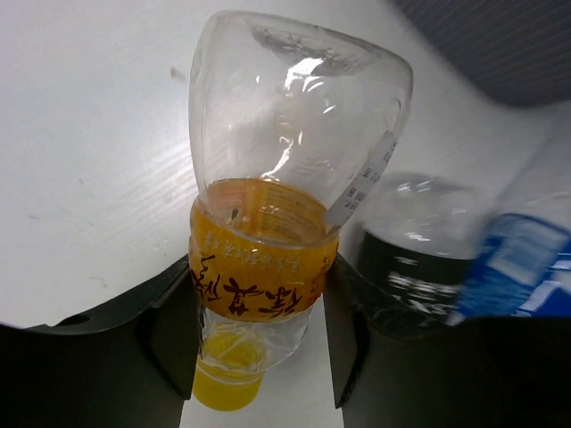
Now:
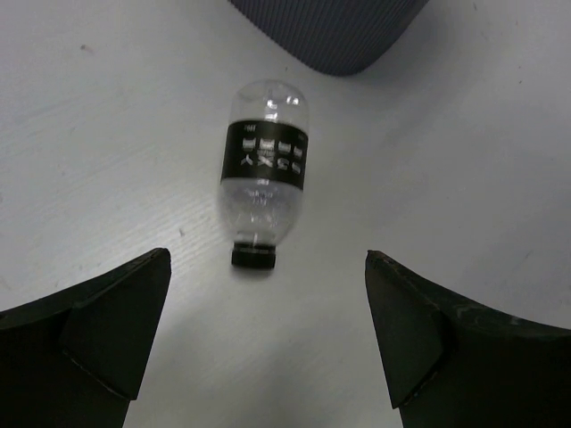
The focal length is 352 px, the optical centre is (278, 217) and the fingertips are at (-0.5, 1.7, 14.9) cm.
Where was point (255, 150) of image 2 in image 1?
[405, 290]
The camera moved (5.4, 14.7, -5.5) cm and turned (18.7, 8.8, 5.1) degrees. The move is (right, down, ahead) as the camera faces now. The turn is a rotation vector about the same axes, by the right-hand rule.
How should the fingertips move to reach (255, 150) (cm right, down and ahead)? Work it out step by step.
Match in image 1: (405, 290)
Lens distortion: small
Without the rotation = (405, 290) rotated by (-18.7, -8.8, -5.1) degrees = (370, 406)
Disparity in y = 406 - 150 = 256 px
Pixels from centre = 406 - 217 = 189 px
Depth = (focal length * move down - pixels from centre * move ahead) / disparity = (352 * 14.7 - 189 * (-5.5)) / 256 = (5174.4 - (-1039.5)) / 256 = 6213.9 / 256 = 24.3 cm
Right of the camera = (x - centre x) * depth / focal length = (255 - 278) * 24.3 / 352 = -1.6 cm
Down from the camera = (y - centre y) * depth / focal length = (150 - 217) * 24.3 / 352 = -4.6 cm
From the fingertips = (right, down, depth) - fingertips = (-1.6, -4.6, 24.3) - (-0.5, 1.7, 14.9) = (-1.1, -6.3, 9.4) cm
Between the fingers? no
